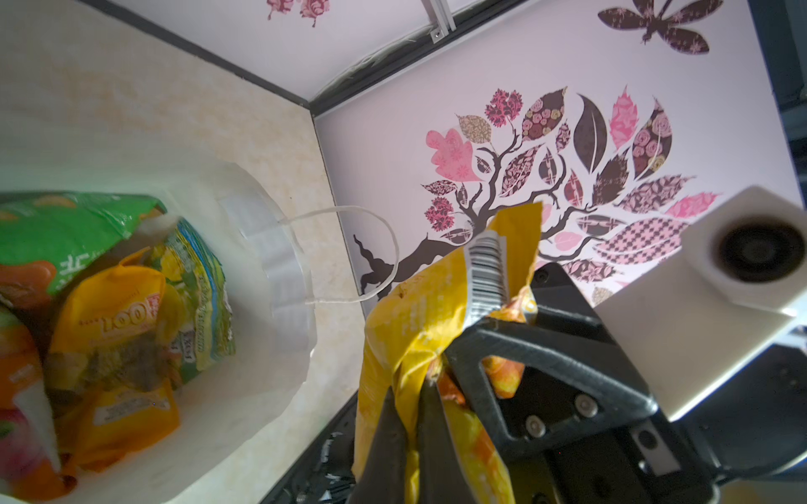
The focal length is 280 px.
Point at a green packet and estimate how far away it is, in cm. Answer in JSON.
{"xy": [183, 258], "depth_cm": 27.0}
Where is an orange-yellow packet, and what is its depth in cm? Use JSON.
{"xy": [107, 384], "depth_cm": 22.2}
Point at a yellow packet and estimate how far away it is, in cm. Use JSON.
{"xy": [475, 284], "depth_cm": 8.4}
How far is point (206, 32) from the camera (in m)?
0.535
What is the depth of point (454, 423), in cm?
9.3
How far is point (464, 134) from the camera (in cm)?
72.3
